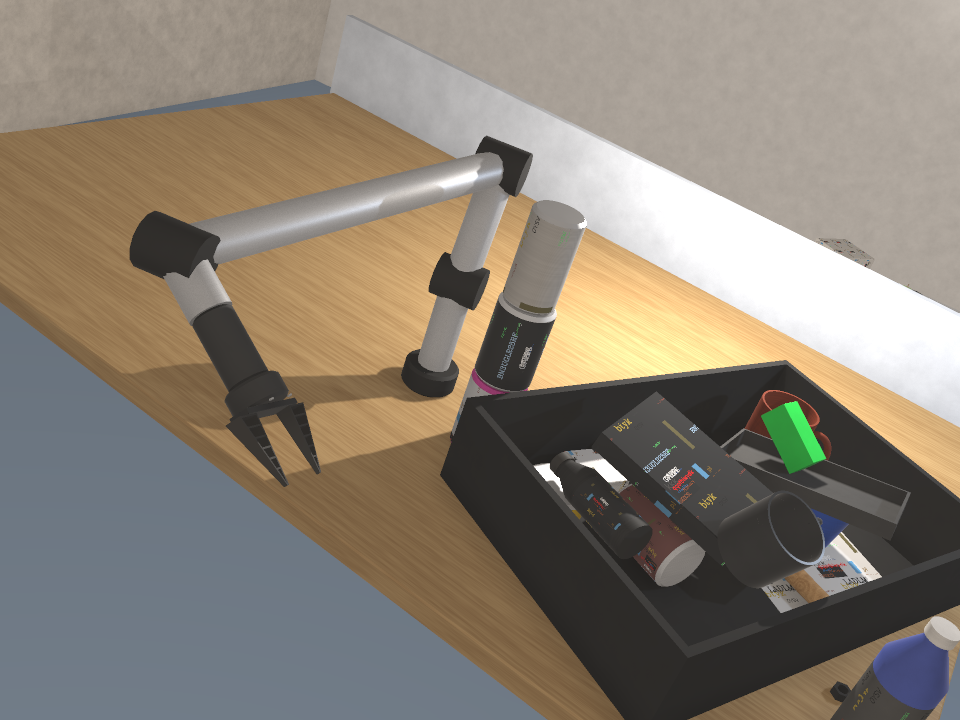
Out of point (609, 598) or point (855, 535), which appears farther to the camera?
point (855, 535)

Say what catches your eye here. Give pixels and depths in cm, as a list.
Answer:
- tray (823,482): 128.2 cm
- mug (761,545): 103.3 cm

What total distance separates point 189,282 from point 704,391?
30.78 inches

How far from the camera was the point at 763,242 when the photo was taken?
1859 millimetres

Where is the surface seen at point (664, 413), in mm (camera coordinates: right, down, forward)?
(231, 67, 1220)

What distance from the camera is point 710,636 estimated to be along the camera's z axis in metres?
1.101

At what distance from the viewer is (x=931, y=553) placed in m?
1.319

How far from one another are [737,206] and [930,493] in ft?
2.433

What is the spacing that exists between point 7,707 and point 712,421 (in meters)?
1.376

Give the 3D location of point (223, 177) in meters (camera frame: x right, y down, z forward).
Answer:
(-0.458, -0.326, 1.744)

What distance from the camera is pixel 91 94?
3989 mm

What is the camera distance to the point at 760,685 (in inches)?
41.42

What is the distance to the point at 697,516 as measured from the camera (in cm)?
110.8

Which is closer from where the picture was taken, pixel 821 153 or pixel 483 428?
pixel 483 428

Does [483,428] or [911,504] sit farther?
[911,504]

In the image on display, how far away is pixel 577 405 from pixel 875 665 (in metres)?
0.465

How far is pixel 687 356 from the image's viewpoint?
1685 mm

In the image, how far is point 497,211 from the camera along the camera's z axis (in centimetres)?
124.5
